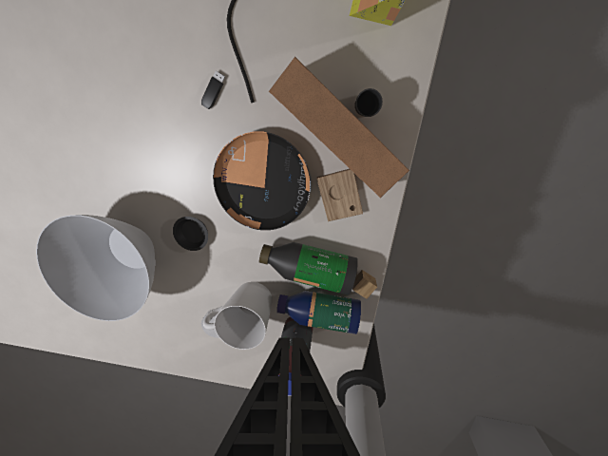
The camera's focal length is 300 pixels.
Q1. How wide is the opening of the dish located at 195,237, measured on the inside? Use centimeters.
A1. 5.0 cm

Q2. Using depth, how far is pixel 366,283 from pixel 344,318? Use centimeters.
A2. 6.4 cm

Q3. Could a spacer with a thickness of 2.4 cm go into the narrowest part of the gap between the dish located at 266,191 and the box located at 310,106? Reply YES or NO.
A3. YES

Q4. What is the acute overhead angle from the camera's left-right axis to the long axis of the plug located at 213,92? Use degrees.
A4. 58°

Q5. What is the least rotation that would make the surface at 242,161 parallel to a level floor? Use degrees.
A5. 0°

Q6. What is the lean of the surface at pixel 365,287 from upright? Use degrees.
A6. 89°

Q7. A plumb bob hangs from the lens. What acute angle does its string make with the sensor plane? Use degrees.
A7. 69°

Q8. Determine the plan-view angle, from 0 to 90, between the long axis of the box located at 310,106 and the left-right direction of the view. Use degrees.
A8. 42°

